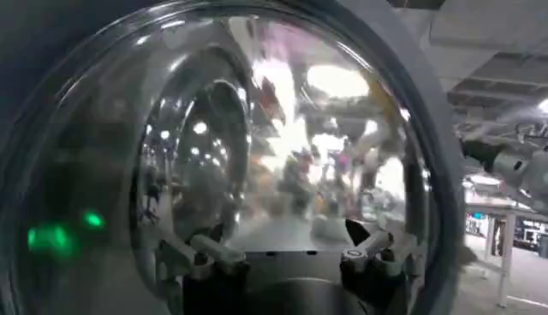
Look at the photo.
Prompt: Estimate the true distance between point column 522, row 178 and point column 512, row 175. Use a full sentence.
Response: The distance of point column 522, row 178 from point column 512, row 175 is about 1.9 cm.

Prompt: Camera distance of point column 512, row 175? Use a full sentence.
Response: Measured from the camera, point column 512, row 175 is 63.7 cm away.

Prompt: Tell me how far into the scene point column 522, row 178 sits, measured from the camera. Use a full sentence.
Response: From the viewpoint of this photo, point column 522, row 178 is 62.7 cm away.

